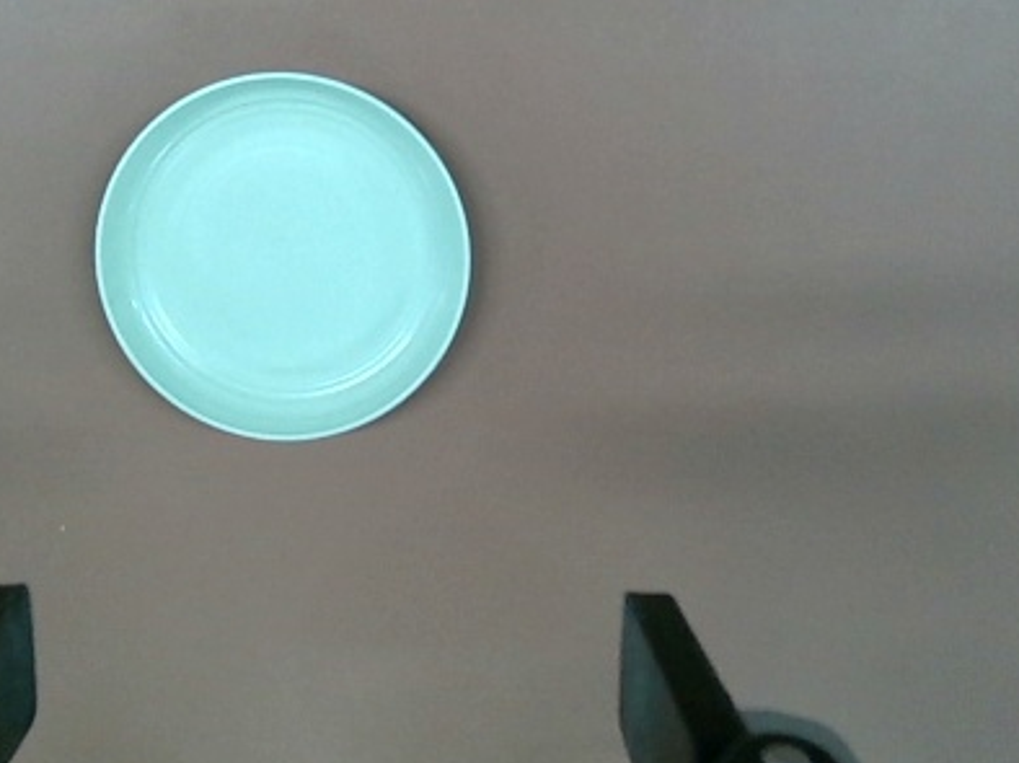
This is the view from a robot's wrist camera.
Query: What depth would a depth sensor at the camera report for the blue plate?
1. 92 cm
2. 55 cm
Result: 2
Query: how wide would u say the blue plate is
1. 9 cm
2. 42 cm
3. 20 cm
4. 91 cm
Result: 3
